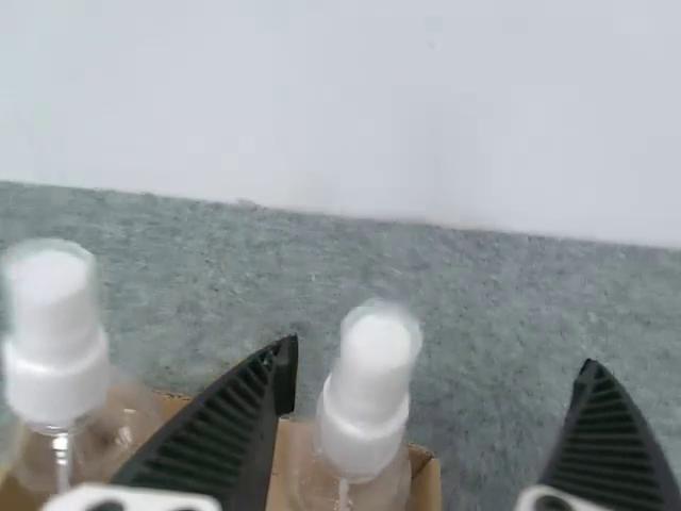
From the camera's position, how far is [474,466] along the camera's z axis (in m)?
0.307

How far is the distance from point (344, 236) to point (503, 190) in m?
0.154

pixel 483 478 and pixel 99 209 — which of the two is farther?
pixel 99 209

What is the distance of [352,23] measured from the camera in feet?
1.170

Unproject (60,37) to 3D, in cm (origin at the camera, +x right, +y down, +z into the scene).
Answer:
(-21.4, -16.1, 35.4)

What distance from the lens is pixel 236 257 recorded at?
40.6 centimetres

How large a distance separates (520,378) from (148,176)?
361 mm

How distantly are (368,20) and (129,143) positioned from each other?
0.228 meters

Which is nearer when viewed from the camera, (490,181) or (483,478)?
(483,478)

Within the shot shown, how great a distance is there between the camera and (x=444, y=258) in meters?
0.431

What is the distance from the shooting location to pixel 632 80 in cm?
37.1

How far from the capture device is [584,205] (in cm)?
45.0

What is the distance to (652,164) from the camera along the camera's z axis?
42.0 centimetres

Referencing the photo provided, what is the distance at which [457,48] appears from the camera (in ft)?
1.206

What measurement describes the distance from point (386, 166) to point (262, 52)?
14.1 centimetres

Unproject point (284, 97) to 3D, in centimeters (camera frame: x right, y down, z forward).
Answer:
(-5.3, -12.9, 39.0)

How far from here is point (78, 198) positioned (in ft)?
1.418

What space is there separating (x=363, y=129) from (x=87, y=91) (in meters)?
0.224

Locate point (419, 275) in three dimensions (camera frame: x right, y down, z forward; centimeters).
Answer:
(6.1, 1.7, 41.4)

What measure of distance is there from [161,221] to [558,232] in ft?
1.226

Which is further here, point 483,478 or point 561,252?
point 561,252
